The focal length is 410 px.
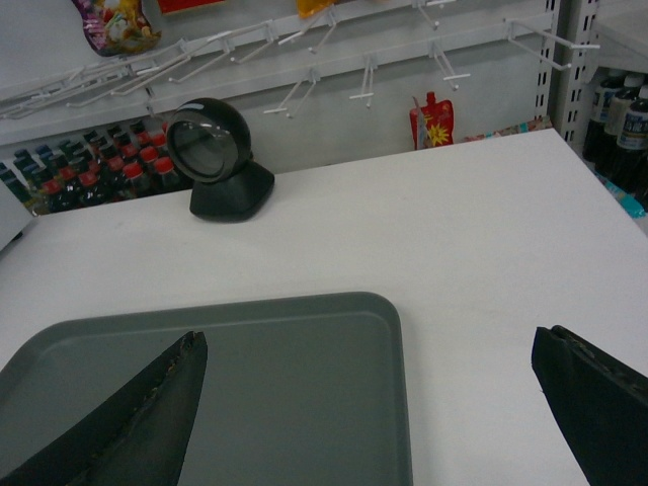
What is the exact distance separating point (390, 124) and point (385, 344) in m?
0.755

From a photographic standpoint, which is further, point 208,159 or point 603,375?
point 208,159

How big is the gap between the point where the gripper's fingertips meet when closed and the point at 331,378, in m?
0.204

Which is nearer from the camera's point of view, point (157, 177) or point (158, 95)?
point (157, 177)

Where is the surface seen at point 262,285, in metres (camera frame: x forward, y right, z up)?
(0.392, -0.066, -0.035)

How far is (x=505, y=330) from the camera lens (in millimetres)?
296

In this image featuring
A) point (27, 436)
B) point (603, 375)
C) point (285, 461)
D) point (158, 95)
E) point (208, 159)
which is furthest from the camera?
point (158, 95)

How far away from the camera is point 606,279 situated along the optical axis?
313 mm

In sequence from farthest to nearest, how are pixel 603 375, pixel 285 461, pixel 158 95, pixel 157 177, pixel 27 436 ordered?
pixel 158 95
pixel 157 177
pixel 27 436
pixel 285 461
pixel 603 375

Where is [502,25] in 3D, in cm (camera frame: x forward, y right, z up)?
(80.5, 34.2, 44.5)

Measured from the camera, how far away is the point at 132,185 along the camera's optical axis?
797 mm

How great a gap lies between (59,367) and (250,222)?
23.6 centimetres

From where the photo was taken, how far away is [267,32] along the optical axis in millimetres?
821

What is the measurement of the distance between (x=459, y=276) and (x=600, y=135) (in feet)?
2.457

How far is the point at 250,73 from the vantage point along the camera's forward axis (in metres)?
0.893

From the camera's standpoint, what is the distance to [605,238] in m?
0.345

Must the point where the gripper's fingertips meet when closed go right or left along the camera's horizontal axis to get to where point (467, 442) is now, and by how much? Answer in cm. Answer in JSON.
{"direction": "right", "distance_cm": 7.3}

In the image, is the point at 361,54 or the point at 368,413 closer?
the point at 368,413

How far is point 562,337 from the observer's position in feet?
0.301

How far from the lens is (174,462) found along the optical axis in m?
0.084

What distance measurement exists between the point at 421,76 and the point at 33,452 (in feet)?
2.920

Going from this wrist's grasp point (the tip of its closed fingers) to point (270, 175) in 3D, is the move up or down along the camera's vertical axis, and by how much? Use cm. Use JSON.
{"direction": "up", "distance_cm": 11.5}

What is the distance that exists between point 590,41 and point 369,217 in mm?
734

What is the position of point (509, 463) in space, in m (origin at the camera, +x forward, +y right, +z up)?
(0.229, 0.102, -0.123)

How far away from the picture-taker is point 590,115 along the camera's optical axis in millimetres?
911

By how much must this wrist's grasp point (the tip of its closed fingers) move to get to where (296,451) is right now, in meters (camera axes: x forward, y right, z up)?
(0.157, -0.032, -0.107)

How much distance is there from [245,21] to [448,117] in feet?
1.548
